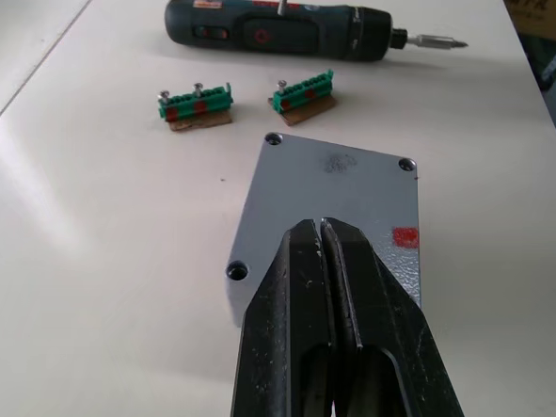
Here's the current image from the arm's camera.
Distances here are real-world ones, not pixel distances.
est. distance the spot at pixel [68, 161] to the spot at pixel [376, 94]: 0.22 m
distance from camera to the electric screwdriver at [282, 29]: 0.27 m
